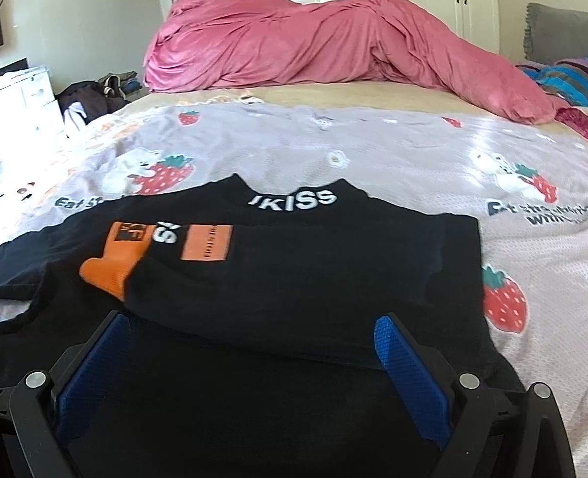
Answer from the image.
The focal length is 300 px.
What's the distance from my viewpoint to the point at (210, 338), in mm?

189 mm

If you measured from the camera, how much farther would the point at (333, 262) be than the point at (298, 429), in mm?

105 mm

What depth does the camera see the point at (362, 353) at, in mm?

178 mm

